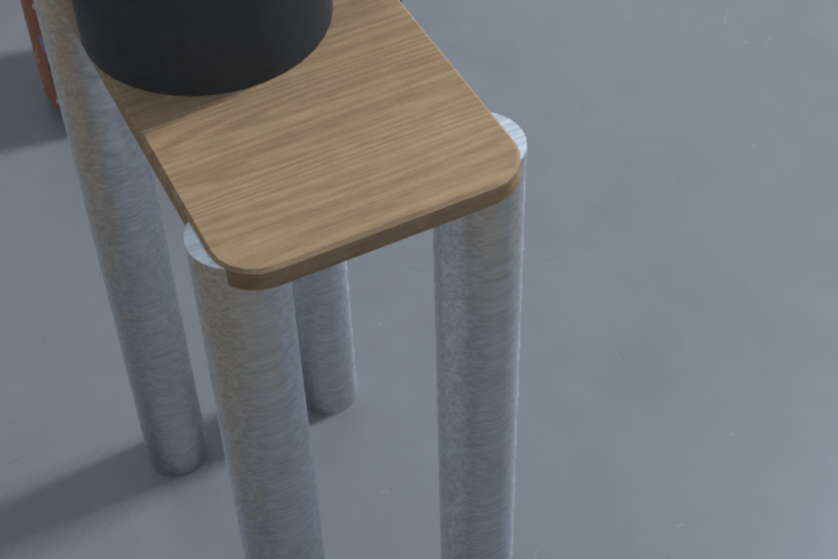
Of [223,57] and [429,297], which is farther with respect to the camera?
[429,297]

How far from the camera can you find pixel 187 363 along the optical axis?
0.644m

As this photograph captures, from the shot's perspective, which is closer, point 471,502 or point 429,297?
point 471,502

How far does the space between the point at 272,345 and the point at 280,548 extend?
9.6 centimetres

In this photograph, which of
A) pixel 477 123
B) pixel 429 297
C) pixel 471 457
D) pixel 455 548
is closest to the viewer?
pixel 477 123

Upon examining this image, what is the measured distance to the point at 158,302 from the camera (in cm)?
60.7

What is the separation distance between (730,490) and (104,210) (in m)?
0.291

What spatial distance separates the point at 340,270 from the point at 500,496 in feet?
0.477

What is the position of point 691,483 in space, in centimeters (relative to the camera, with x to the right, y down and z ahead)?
(11.7, 8.7, 67.7)

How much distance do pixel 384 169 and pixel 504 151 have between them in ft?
0.109

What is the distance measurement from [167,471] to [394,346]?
12.1 cm

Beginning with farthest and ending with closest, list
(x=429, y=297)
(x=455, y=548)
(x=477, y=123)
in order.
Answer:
(x=429, y=297)
(x=455, y=548)
(x=477, y=123)

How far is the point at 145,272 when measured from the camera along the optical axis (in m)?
0.592

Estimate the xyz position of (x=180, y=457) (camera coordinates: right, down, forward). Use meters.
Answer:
(-0.102, 0.076, 0.676)

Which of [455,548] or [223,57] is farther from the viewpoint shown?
[455,548]

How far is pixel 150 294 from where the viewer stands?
1.973ft

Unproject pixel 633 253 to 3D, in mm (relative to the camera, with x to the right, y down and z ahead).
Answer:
(104, -13, 769)

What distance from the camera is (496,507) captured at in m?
0.541

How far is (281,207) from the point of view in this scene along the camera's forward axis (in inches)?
16.40

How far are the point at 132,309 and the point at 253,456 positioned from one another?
0.527 feet

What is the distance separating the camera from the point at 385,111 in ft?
1.448

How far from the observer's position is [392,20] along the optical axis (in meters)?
0.469

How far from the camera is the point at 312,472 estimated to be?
48.6 cm
